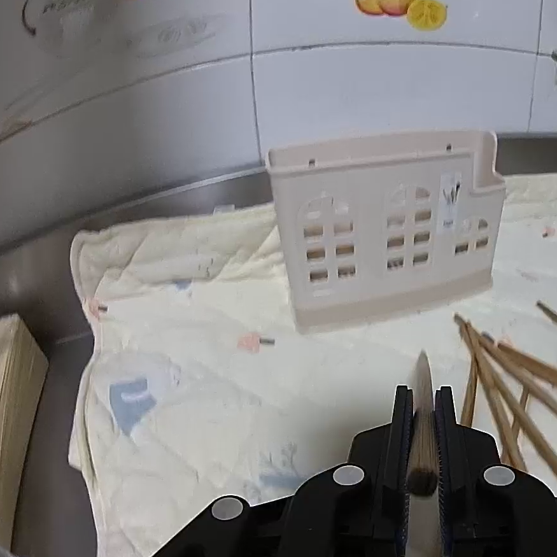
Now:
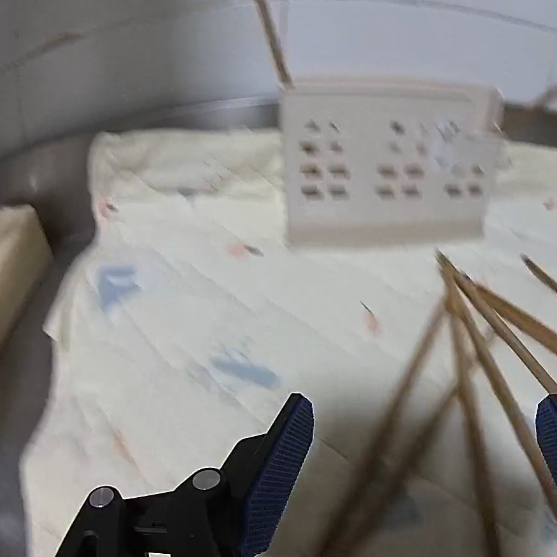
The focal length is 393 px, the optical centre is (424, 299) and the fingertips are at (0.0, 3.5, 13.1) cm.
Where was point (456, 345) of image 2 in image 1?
[495, 415]
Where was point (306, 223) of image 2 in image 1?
[316, 305]
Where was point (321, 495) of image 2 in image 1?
out of view
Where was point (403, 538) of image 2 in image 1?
out of view
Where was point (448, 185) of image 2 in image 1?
[457, 244]
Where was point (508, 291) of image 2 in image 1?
[530, 345]
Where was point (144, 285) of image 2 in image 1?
[160, 397]
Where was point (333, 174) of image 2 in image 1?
[340, 253]
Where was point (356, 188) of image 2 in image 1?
[365, 263]
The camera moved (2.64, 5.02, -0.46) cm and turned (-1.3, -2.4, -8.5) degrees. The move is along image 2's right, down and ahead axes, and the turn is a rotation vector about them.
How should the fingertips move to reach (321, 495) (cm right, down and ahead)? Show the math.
Match in image 1: out of view, so can't triangulate
Estimated depth ≈ 17.3 cm
Right of the camera ≈ -5.1 cm
Down from the camera ≈ 9.7 cm
From the fingertips = (right, down, depth) − fingertips = (-5.1, 9.7, 17.3) − (0.0, 3.5, 13.1) = (-5.1, 6.2, 4.2) cm
Between the fingers? no
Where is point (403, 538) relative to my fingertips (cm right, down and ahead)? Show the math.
Match in image 1: out of view, so can't triangulate
Estimated depth ≈ 16.2 cm
Right of the camera ≈ -1.0 cm
Down from the camera ≈ 11.3 cm
From the fingertips = (right, down, depth) − fingertips = (-1.0, 11.3, 16.2) − (0.0, 3.5, 13.1) = (-1.0, 7.8, 3.1) cm
Between the fingers? no
